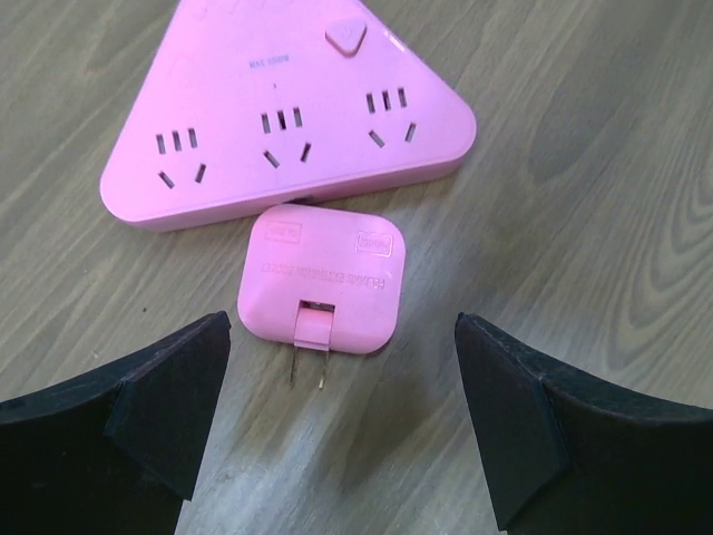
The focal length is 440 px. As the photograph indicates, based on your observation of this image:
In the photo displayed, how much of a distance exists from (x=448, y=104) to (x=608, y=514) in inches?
5.77

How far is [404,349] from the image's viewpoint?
18.6cm

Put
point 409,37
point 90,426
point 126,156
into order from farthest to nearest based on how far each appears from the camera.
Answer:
point 409,37 > point 126,156 > point 90,426

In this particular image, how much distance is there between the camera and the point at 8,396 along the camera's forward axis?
185mm

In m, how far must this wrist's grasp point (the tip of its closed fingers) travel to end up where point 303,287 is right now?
0.032

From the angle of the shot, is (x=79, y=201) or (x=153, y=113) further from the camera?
(x=79, y=201)

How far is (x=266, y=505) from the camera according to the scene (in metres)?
0.175

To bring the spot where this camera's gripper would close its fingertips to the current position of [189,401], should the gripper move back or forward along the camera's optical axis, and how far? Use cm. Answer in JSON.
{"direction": "back", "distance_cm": 3.3}

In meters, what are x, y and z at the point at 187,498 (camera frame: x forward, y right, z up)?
(0.117, -0.047, -0.061)

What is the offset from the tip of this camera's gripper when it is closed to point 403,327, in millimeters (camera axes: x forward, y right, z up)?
(38, 25, -7)

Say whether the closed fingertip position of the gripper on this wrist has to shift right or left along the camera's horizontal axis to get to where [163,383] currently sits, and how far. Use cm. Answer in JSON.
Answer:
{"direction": "left", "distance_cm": 4.0}

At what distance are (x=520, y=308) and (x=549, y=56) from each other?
125mm

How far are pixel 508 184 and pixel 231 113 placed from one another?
12.4 centimetres

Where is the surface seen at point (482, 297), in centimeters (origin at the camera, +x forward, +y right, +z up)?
(18.9, 5.3, -1.0)

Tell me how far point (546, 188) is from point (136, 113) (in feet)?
0.577

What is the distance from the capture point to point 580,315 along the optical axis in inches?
7.36

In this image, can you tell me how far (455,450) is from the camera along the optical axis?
0.178 metres

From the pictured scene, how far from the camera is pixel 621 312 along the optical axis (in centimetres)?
18.7

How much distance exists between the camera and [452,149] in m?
0.170

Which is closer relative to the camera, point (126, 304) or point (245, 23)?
point (245, 23)

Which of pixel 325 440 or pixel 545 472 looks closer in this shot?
pixel 545 472

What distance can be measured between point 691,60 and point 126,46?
277 millimetres

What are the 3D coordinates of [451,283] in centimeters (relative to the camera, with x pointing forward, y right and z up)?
(19.1, 4.0, -0.4)

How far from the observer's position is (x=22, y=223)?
19.9cm

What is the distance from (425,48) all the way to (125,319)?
189 millimetres

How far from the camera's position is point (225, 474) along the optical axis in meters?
0.178

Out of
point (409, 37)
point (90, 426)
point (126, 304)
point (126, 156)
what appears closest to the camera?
point (90, 426)
